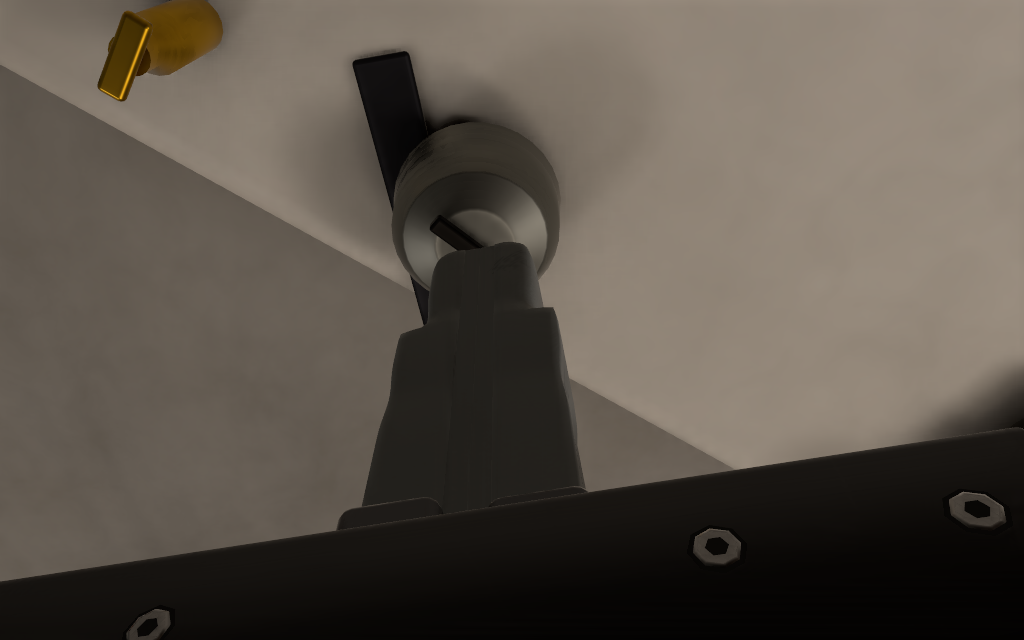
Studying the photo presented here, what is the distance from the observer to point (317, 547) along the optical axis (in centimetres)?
6.7

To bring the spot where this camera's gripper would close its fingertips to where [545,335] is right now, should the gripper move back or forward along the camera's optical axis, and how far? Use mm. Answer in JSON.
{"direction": "back", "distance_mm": 40}

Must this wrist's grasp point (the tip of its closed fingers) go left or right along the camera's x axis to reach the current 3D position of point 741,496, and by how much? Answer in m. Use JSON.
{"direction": "right", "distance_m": 0.025}

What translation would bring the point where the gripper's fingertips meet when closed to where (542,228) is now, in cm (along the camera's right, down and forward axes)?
(1.4, -2.0, 5.6)

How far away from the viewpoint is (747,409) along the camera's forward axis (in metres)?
0.290

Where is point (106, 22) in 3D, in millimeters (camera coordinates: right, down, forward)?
(-121, -89, 208)

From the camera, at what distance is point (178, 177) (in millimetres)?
1062

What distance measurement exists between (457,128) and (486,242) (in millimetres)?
40

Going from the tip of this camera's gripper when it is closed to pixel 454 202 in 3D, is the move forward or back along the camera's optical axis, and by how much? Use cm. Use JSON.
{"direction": "forward", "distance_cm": 4.9}

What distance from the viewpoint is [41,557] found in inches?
59.26

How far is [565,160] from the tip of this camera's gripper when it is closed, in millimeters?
95

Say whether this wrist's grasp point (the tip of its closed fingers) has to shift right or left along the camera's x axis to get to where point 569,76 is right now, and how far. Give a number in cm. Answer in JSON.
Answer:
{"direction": "right", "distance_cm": 2.3}

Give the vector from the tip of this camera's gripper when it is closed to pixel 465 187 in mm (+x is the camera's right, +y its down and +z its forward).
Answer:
(-9, -31, 48)

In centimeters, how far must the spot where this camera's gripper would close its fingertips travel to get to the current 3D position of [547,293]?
10.8

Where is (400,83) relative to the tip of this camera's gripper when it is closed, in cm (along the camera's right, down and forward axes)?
(-3.0, -6.6, 6.3)

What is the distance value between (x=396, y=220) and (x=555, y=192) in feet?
0.166

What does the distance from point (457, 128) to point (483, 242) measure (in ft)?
0.129

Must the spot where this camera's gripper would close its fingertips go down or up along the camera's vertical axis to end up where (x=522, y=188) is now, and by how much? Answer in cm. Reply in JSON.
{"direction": "up", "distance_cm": 3.1}

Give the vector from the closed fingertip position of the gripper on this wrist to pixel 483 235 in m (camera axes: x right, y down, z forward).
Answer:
(-0.004, -0.018, 0.053)

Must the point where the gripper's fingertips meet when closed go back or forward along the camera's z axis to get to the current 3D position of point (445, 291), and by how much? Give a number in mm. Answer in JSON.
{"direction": "back", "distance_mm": 20}
